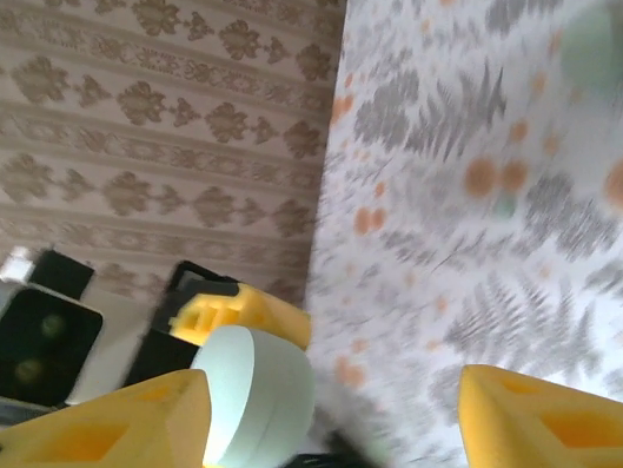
In the direction the fingers point, how far is the pale green blob ahead of the jaws?
(A) 53.4cm
(B) 105.5cm
(C) 27.0cm
C
State the lateral offset of the pale green blob with respect to the gripper tips.
(A) 18.9cm right
(B) 18.9cm left
A
How much up or down, in gripper terms, separates the jaws' aim from the pale green blob?
(A) 4.0cm down
(B) 4.0cm up
B
